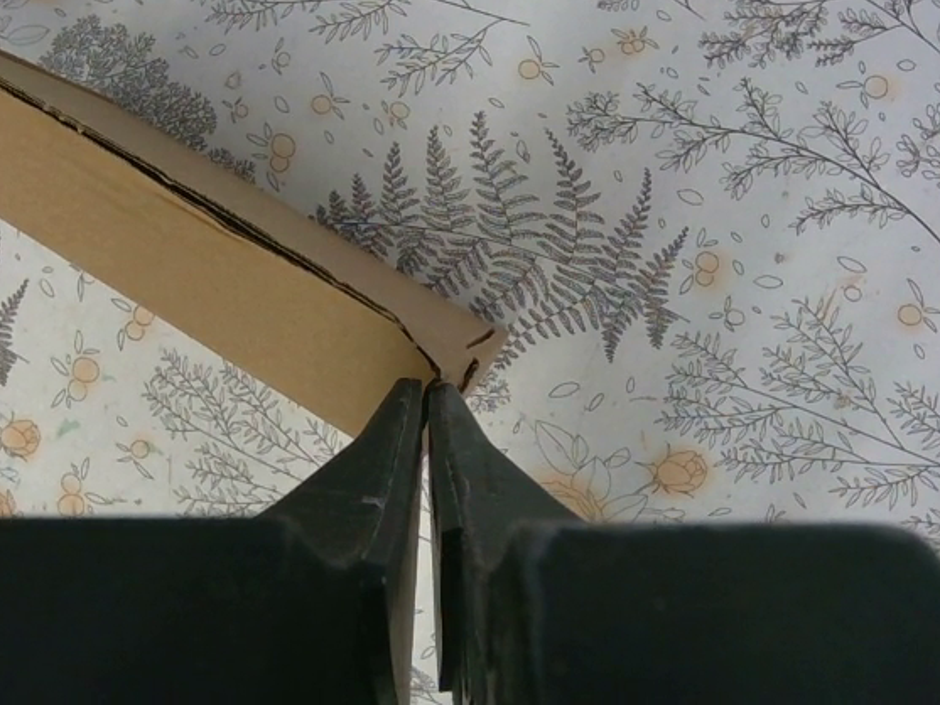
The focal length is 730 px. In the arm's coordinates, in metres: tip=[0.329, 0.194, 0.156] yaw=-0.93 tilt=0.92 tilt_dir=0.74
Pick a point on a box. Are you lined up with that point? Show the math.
Box: at (220, 258)
Spot straight below the gripper: (480, 367)
Gap right in the picture ≈ -0.052 m
Gap up in the picture ≈ 0.031 m
Picture right, in the arm's axes = (cos(yaw), sin(yaw)) = (cos(-0.93), sin(-0.93)) = (0.598, -0.802)
Picture up, in the arm's axes = (-sin(yaw), cos(yaw)) = (0.802, 0.598)
Move = gap right × picture right + gap up × picture up = -0.052 × (0.598, -0.802) + 0.031 × (0.802, 0.598) = (-0.006, 0.060) m
Target = tip + move = (0.329, 0.194) + (-0.006, 0.060) = (0.323, 0.254) m
Length of the move = √((-0.006)² + 0.060²) = 0.060 m
Lined up (within 0.02 m)? 0.060 ≥ 0.02, so no
